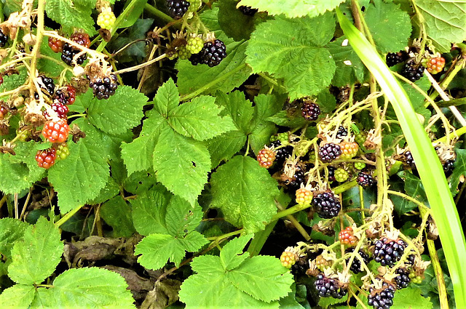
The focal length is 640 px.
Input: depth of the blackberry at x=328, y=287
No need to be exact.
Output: It's about 42 cm away.
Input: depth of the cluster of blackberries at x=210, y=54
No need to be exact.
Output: It's about 44 cm away.
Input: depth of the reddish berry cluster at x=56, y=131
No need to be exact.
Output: It's about 37 cm away.
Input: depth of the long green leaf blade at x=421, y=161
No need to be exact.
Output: It's about 38 cm away.
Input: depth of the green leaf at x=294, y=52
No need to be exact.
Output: It's about 46 cm away.
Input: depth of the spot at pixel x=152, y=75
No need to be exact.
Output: It's about 57 cm away.
